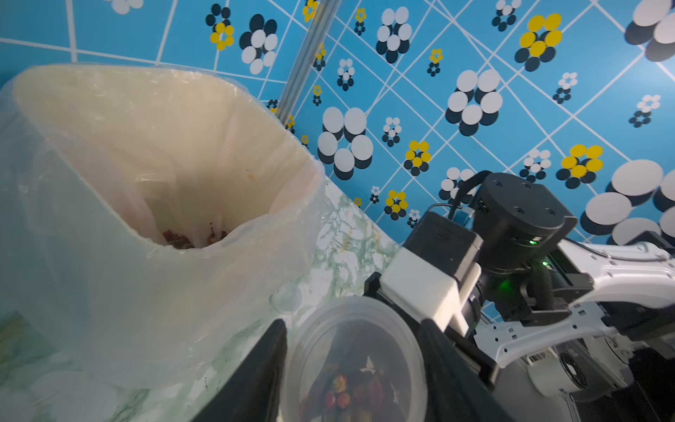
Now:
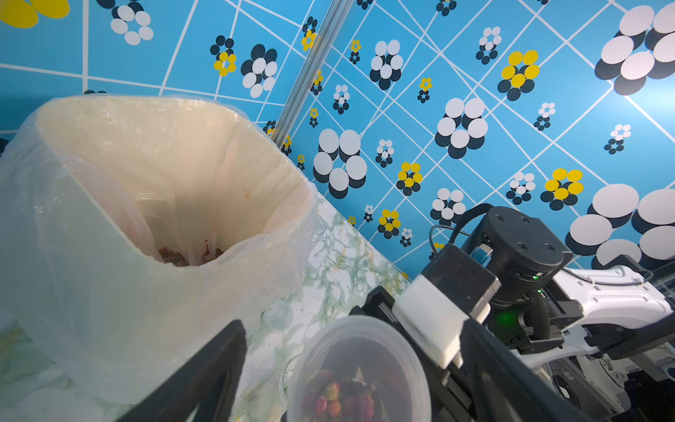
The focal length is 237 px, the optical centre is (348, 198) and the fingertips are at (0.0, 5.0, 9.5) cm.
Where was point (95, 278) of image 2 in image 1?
[91, 263]
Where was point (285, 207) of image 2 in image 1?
[292, 186]
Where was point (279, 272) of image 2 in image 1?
[287, 253]
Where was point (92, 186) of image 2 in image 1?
[81, 164]
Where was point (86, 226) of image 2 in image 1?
[76, 206]
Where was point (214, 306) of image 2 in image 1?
[221, 291]
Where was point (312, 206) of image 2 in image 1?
[319, 185]
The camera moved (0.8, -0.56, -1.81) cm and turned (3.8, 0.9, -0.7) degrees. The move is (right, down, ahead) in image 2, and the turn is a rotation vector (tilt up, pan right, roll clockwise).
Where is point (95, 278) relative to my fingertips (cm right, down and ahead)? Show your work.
In image 1: (91, 263)
Lens distortion: small
Corrected for the turn = (91, 263) rotated by (-3.8, -0.9, 0.7) degrees = (76, 278)
Shift in x = 76 - 95 = -19 px
Pixels from centre = 76 - 348 = -272 px
Depth = (focal length * move right - pixels from centre * move ahead) / shift = (237 * 0.8 - (-272) * (-1.81)) / (-19) = (189.6 - 492.32) / (-19) = -302.72 / (-19) = 15.9 cm
Right of the camera ≈ -17.1 cm
Down from the camera ≈ 5.0 cm
From the fingertips = (right, down, depth) - fingertips = (-17.1, 5.0, 15.9) - (0.0, 5.0, 9.5) = (-17.1, 0.0, 6.4) cm
Between the fingers? no
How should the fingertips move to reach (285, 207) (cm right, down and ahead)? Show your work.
In image 1: (292, 186)
Lens distortion: small
Corrected for the turn = (292, 186) rotated by (-3.8, -0.9, 0.7) degrees = (288, 201)
Shift in y = 201 - 207 = -6 px, too small to triangulate
Depth by eye ≈ 31.4 cm
Right of the camera = (x - centre x) * depth / focal length = (285 - 348) * 31.4 / 237 = -8.3 cm
Down from the camera = (y - centre y) * depth / focal length = (207 - 198) * 31.4 / 237 = 1.2 cm
From the fingertips = (right, down, depth) - fingertips = (-8.3, 1.2, 31.4) - (0.0, 5.0, 9.5) = (-8.3, -3.8, 21.9) cm
Between the fingers? no
